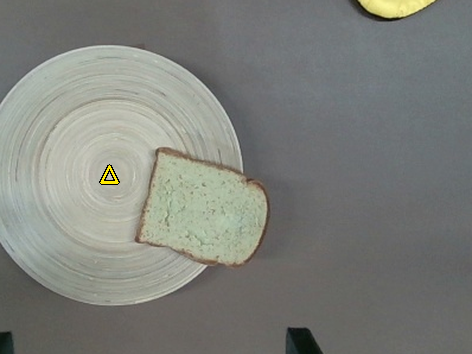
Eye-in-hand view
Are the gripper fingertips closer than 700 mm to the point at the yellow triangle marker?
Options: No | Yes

Yes

